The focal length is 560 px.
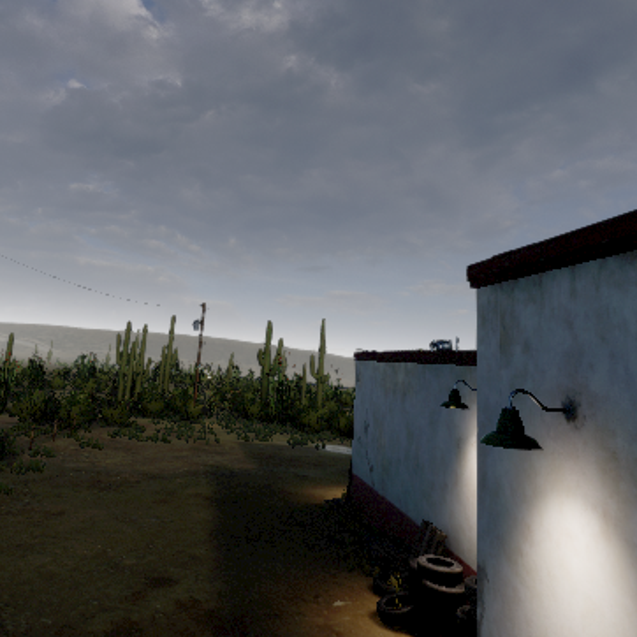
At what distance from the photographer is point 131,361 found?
48.8m

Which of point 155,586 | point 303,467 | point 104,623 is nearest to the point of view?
point 104,623

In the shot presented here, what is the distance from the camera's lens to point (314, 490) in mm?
18823

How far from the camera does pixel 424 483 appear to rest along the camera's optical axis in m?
12.1

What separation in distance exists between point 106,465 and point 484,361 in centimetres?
1751

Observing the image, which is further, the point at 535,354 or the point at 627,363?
the point at 535,354

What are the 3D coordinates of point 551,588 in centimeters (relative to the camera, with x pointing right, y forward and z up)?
(184, 526, -214)

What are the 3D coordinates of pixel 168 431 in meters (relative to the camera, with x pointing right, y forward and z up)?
(-8.18, 30.32, -5.86)

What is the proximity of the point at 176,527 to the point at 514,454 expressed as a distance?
956cm

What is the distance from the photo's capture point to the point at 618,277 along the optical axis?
4507 millimetres

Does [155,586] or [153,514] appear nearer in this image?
[155,586]

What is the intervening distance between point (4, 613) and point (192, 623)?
2665 millimetres

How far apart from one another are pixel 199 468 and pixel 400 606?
40.7 ft

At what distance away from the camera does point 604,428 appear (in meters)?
4.65

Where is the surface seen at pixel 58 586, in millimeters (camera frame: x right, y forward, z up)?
(-4244, 9346, -4254)

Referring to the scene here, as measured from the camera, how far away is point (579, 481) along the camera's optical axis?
4.92 metres

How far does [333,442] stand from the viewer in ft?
120

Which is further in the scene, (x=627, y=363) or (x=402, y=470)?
(x=402, y=470)

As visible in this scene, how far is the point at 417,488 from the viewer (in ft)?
40.9

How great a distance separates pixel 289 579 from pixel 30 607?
14.4 ft

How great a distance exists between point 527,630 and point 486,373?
7.40 feet

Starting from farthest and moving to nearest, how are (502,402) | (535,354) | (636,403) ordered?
(502,402) → (535,354) → (636,403)

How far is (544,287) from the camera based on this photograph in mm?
5423
